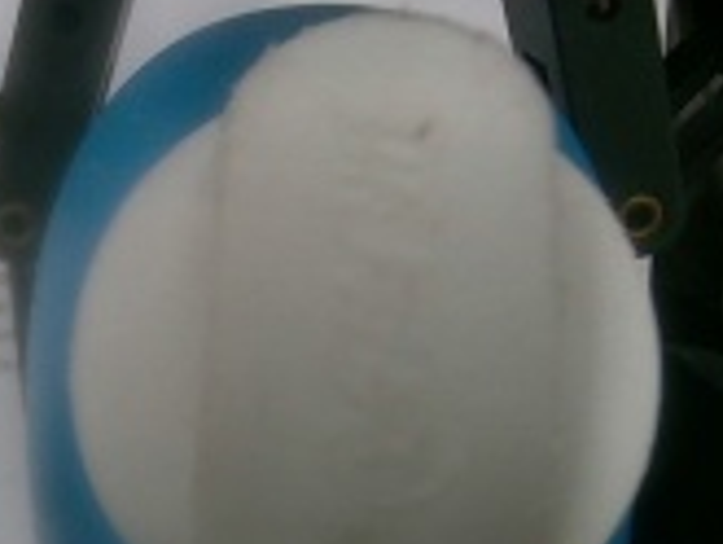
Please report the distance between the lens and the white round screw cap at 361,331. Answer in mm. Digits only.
42
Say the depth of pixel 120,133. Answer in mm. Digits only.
81
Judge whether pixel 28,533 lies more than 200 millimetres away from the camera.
Yes
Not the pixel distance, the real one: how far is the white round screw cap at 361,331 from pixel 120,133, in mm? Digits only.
47
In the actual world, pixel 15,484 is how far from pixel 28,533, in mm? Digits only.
18
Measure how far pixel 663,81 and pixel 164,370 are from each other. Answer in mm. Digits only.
69
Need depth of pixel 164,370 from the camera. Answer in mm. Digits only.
46
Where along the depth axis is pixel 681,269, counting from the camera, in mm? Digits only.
505
